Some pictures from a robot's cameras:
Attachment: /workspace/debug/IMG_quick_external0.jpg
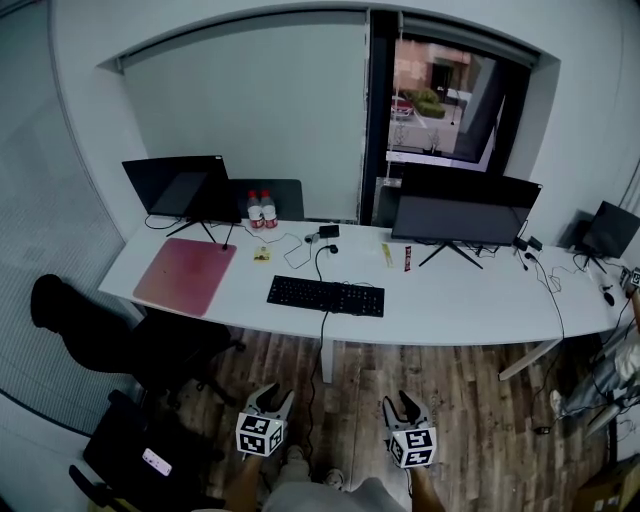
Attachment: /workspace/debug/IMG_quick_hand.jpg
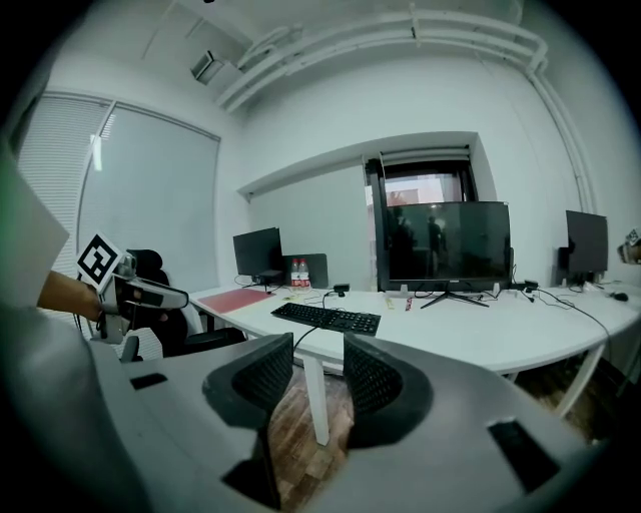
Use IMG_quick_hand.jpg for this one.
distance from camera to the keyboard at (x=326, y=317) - 54.1 cm
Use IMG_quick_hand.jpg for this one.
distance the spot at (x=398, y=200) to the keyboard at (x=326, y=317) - 106.5 cm
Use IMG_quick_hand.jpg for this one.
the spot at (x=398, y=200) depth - 108.4 cm
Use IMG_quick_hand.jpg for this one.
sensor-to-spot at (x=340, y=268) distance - 116.0 cm
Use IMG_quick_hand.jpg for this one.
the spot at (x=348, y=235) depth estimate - 111.2 cm
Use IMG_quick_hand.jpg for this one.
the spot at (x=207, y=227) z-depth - 120.0 cm
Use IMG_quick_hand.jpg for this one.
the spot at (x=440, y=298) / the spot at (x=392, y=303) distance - 24.5 cm
